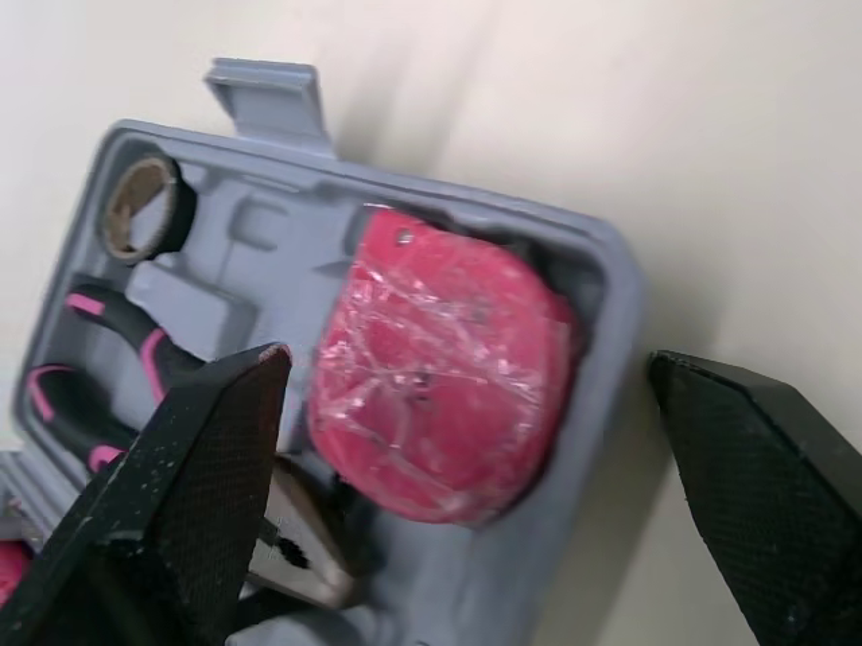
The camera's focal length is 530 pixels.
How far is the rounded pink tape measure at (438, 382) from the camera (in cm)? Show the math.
Actual size ≈ 5.8 cm
Opposite edges: (387, 509), (495, 245)
Apparent size = √((495 − 387)² + (509 − 245)²) = 285 px
Distance from the camera = focal length × actual size ÷ apparent size = 530 × 5.8 ÷ 285 = 10.8 cm
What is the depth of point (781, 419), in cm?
6.7
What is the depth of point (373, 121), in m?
0.153
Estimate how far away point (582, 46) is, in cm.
12.3
